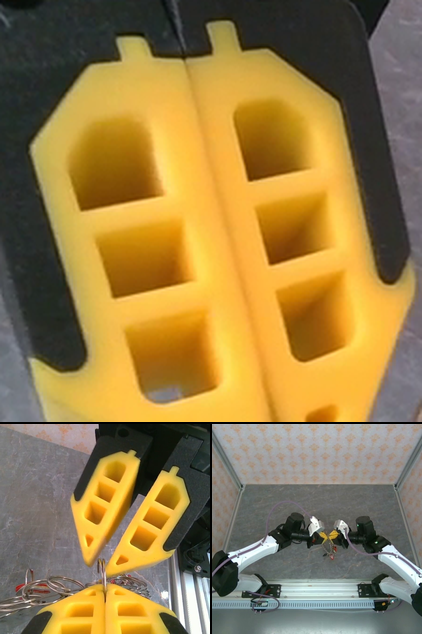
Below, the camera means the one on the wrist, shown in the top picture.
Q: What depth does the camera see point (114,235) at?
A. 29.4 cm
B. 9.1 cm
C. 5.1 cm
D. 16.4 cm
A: B
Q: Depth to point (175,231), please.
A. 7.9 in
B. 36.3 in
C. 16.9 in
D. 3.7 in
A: D
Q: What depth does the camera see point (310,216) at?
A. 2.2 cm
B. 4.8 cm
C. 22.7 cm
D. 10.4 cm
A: D
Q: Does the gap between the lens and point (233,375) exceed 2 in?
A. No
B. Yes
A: B
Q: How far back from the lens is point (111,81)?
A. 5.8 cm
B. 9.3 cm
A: B
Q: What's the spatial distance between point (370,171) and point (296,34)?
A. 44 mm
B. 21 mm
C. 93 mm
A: B
